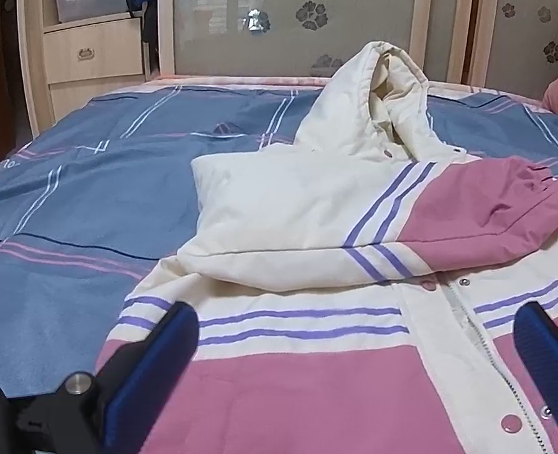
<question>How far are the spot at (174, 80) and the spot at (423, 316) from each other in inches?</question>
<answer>39.2 inches</answer>
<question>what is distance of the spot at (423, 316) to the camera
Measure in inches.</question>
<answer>11.5 inches</answer>
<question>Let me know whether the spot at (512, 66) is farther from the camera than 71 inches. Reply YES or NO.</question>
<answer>NO</answer>
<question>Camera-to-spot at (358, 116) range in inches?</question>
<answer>20.7 inches</answer>
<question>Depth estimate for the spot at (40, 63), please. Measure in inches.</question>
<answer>44.7 inches</answer>
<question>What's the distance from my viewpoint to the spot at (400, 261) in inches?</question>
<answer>12.5 inches</answer>
